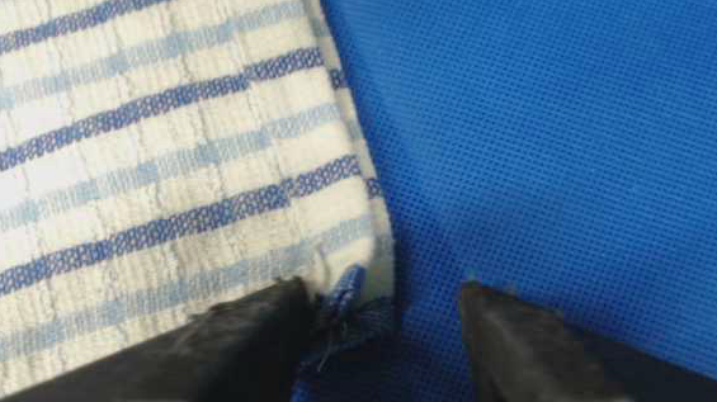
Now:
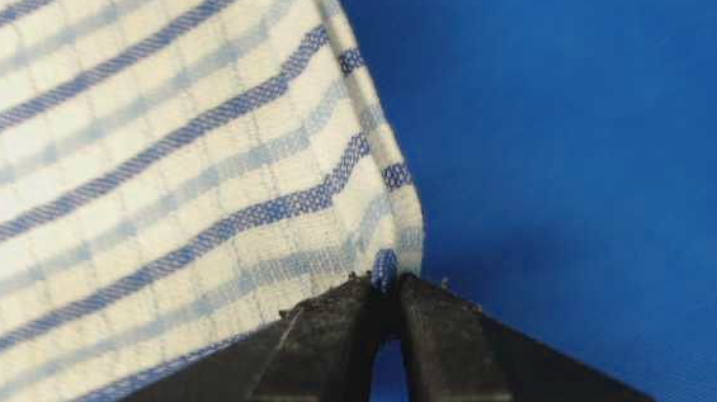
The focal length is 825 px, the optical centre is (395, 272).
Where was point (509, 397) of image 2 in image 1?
on the gripper
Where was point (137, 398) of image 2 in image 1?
on the gripper
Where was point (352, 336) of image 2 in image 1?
on the gripper
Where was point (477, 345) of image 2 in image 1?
on the gripper
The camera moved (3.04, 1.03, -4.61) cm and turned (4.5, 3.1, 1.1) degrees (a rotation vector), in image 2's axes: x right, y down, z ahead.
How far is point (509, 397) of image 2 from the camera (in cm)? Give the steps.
Match in image 1: it moves with the camera, so can't triangulate
Depth ≈ 9.1 cm
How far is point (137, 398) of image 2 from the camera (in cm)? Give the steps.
Match in image 1: it moves with the camera, so can't triangulate
Depth ≈ 9.0 cm
